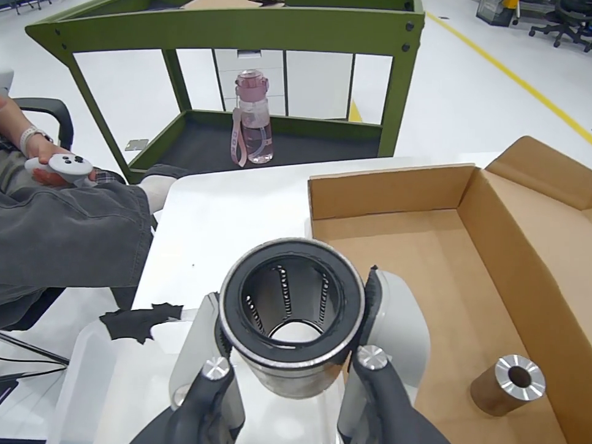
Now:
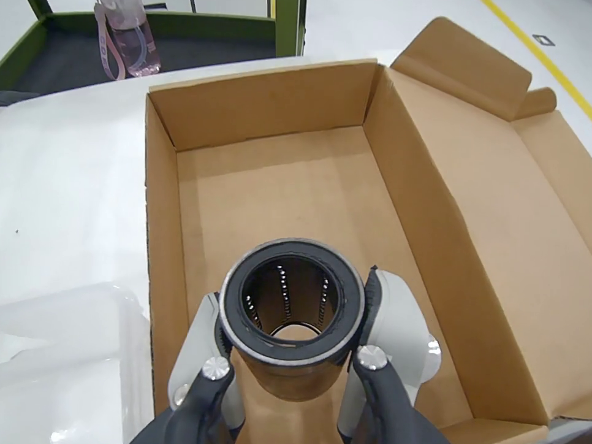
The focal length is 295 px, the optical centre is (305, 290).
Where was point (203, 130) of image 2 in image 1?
[337, 206]
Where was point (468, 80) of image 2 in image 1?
[545, 178]
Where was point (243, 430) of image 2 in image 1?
hidden
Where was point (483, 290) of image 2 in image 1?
[575, 334]
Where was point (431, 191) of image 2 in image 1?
[523, 258]
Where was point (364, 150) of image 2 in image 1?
[460, 227]
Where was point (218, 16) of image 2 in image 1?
[322, 121]
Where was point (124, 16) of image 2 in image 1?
[254, 118]
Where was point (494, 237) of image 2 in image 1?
[580, 295]
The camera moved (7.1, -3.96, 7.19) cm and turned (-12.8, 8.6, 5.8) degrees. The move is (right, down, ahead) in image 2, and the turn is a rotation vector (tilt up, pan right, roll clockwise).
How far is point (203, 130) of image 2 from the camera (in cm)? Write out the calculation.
Match in image 1: (337, 206)
Lens distortion: small
Corrected for the turn = (337, 206) rotated by (12.8, -8.6, -5.8) degrees = (280, 128)
Disparity in x = 280 - 203 = 77 px
Pixels from centre = 280 - 305 = -25 px
Depth = (focal length * move right - pixels from centre * move ahead) / disparity = (295 * 7.1 - (-25) * 7.19) / 77 = (2094.5 - (-179.75)) / 77 = 2274.25 / 77 = 29.5 cm
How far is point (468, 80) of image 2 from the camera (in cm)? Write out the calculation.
Match in image 1: (545, 178)
Lens distortion: too large to triangulate
Depth by eye ≈ 28.8 cm
